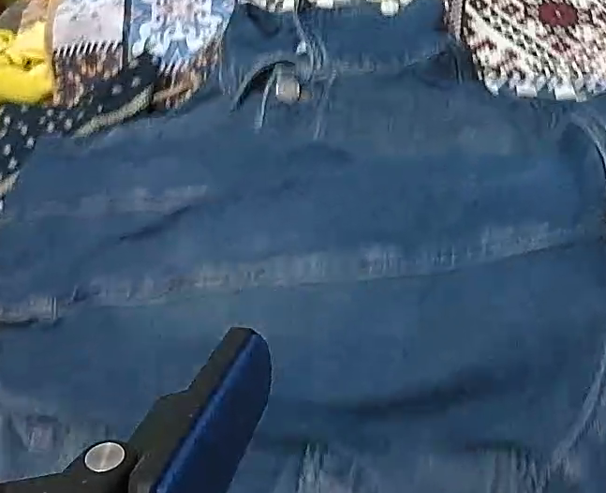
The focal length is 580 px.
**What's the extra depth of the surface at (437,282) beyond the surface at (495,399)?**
1.6 inches

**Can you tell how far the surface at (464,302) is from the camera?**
11.1 inches

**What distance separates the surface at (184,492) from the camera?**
3.2 inches

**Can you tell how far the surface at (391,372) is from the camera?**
11.0 inches

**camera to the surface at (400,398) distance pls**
10.7 inches

